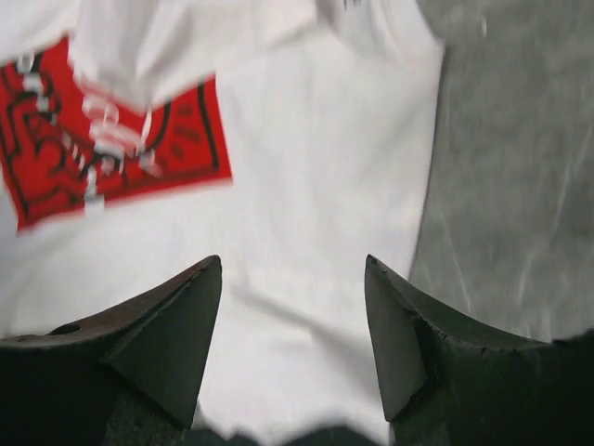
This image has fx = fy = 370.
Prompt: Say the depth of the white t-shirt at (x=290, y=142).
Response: 28.7 cm

